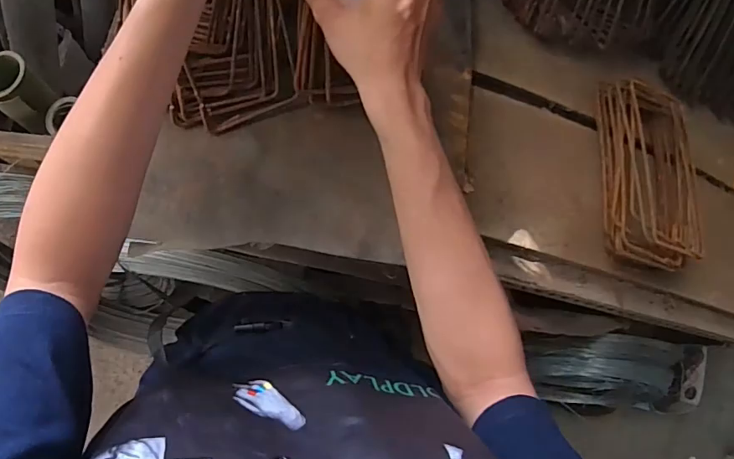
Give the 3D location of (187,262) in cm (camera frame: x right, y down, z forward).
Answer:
(-28.5, 5.3, 78.4)

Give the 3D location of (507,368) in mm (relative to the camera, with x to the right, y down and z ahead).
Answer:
(111, 103, 377)

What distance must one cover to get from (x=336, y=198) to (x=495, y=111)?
210 mm

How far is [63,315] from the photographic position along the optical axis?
24.6cm

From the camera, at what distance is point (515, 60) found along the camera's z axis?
22.36 inches

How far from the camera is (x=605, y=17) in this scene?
0.52 metres

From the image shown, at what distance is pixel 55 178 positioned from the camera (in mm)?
253

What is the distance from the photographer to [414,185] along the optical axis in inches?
14.14

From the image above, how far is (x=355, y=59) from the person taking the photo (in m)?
0.34

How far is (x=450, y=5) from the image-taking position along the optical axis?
0.53 m

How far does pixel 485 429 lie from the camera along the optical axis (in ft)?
1.07

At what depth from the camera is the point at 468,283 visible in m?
0.37

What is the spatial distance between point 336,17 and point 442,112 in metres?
0.20

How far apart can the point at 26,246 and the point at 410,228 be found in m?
0.26

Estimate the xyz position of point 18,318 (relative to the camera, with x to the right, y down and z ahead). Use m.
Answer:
(-0.183, 0.048, 0.227)
